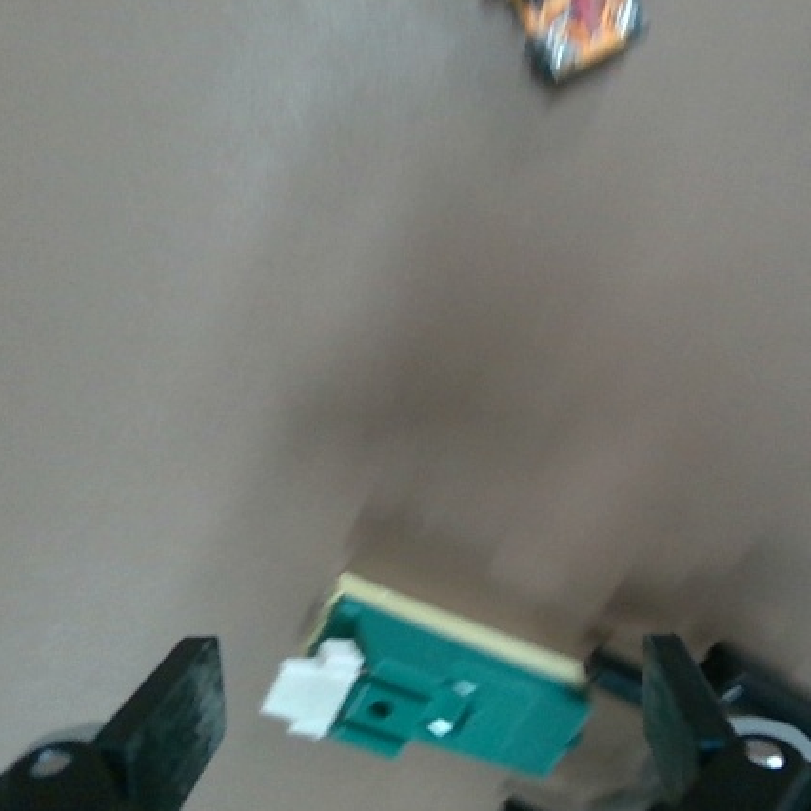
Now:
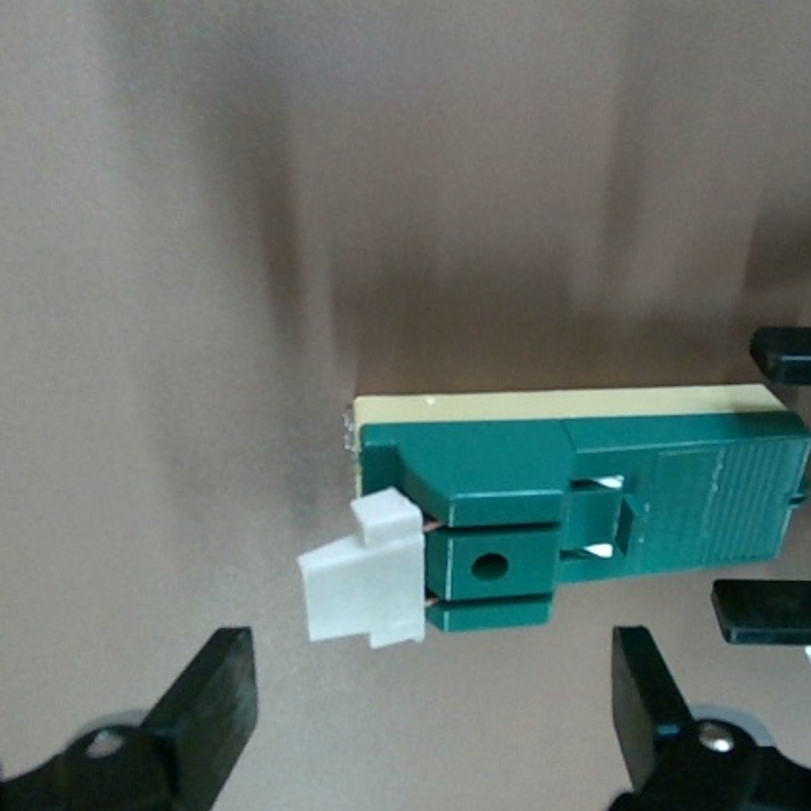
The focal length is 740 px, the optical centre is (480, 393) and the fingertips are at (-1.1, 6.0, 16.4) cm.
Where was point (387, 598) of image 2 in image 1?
[316, 704]
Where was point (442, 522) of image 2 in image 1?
[367, 672]
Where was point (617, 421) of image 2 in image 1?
[486, 652]
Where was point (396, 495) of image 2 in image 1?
[353, 645]
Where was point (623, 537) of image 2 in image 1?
[460, 724]
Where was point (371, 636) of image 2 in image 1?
[294, 723]
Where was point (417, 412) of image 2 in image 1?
[375, 596]
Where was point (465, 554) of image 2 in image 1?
[370, 697]
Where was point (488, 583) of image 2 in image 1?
[373, 719]
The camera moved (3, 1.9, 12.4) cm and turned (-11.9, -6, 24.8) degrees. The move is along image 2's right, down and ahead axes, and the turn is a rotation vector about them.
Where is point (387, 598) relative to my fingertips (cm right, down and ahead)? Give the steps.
Match in image 1: (316, 704)
Lens distortion: small
Without the rotation = (316, 704) rotated by (11.9, 6, -24.8) degrees = (504, 558)
Disparity in x = 504 − 387 = 117 px
Pixels from centre = 504 − 480 = 24 px
Depth = (focal length × move right − pixels from centre × move ahead) ÷ disparity = (740 × 3 − 24 × 12.4) ÷ 117 = (2220 − 297.6) ÷ 117 = 1922.4 ÷ 117 = 16.4 cm
Right of the camera = (x − centre x) × depth ÷ focal length = (387 − 480) × 16.4 ÷ 740 = -2.1 cm
Down from the camera = (y − centre y) × depth ÷ focal length = (598 − 393) × 16.4 ÷ 740 = 4.5 cm
From the fingertips = (right, down, depth) − fingertips = (-2.1, 4.5, 16.4) − (-1.1, 6.0, 16.4) = (-1.0, -1.5, 0.0) cm
Between the fingers? maybe
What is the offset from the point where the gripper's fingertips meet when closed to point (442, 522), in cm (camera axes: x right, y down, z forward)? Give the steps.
Match in image 1: (367, 672)
Lens distortion: small
Without the rotation = (367, 672) rotated by (11.9, 6, -24.8) degrees = (535, 515)
Disparity in x = 535 − 442 = 93 px
Pixels from centre = 535 − 480 = 55 px
Depth = (focal length × move right − pixels from centre × move ahead) ÷ disparity = (740 × 3 − 55 × 12.4) ÷ 93 = (2220 − 682) ÷ 93 = 1538 ÷ 93 = 16.5 cm
Right of the camera = (x − centre x) × depth ÷ focal length = (442 − 480) × 16.5 ÷ 740 = -0.8 cm
Down from the camera = (y − centre y) × depth ÷ focal length = (522 − 393) × 16.5 ÷ 740 = 2.9 cm
From the fingertips = (right, down, depth) − fingertips = (-0.8, 2.9, 16.5) − (-1.1, 6.0, 16.4) = (0.3, -3.1, 0.1) cm
Between the fingers? no
